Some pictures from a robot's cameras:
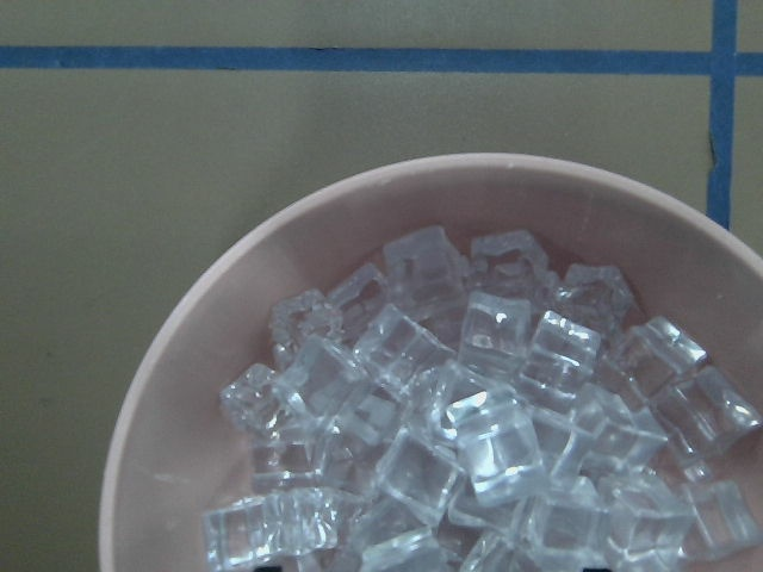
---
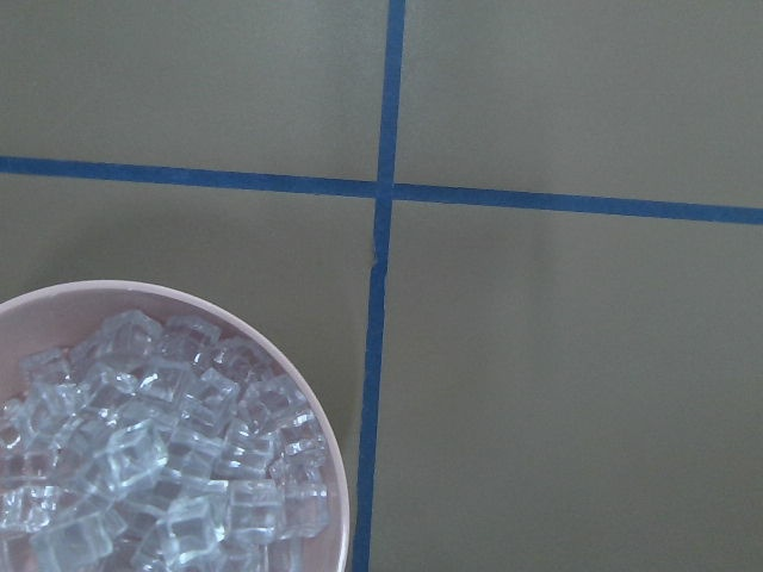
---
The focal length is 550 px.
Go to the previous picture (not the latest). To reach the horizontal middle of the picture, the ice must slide left.
